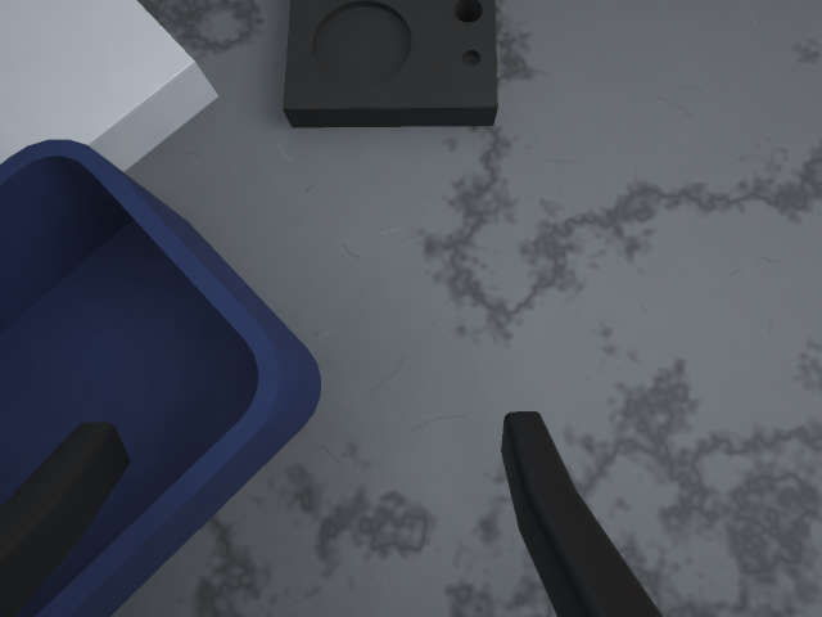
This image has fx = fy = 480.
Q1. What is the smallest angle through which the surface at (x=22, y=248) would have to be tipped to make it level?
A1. 90 degrees

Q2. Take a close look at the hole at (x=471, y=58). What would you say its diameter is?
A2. 0.8 cm

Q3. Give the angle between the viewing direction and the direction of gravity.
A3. 12 degrees

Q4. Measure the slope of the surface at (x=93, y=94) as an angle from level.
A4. 0 degrees

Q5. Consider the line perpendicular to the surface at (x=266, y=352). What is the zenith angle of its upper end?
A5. 1 degree

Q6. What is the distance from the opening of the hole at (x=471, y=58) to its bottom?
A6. 0.3 cm

